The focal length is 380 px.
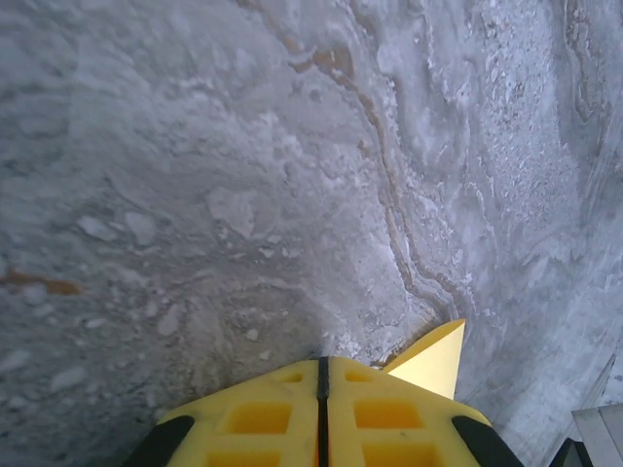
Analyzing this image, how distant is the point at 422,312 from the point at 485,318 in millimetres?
56

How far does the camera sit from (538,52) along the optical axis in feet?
0.425

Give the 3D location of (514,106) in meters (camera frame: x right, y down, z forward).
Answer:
(0.067, -0.043, 0.128)

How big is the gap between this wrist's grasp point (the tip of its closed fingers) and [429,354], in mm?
50

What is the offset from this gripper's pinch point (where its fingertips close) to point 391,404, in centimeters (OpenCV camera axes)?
(1.2, -0.4, -2.4)

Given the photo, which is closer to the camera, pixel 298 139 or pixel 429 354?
pixel 298 139

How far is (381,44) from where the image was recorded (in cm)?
7.9

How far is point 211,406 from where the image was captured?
0.066 m

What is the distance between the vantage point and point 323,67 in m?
0.071

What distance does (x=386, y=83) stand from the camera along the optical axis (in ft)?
0.273

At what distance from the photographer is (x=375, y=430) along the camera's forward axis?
0.058 metres

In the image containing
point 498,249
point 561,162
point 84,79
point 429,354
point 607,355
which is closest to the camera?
point 84,79

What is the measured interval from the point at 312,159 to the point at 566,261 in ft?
0.721

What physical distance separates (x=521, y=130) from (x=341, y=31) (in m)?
0.096

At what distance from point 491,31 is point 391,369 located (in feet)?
0.332

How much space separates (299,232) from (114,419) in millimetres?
45

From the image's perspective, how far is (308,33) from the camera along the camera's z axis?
0.217 feet

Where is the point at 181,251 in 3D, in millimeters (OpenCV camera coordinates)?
(-22, 3, 61)

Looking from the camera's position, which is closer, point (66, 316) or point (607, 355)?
point (66, 316)

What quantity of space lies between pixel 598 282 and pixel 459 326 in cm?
26.8

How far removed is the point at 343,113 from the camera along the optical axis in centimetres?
7.7

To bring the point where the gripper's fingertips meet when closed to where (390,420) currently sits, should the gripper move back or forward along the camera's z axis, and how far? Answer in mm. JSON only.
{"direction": "back", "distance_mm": 22}

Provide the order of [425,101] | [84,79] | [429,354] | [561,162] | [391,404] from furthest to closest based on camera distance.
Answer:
[561,162], [429,354], [425,101], [391,404], [84,79]

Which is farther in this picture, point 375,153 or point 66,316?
point 375,153

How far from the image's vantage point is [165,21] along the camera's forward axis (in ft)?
0.167

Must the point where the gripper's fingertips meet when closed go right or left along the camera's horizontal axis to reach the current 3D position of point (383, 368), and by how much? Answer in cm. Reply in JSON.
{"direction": "right", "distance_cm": 1.9}

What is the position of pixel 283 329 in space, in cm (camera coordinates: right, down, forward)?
(-0.7, 2.0, 8.2)
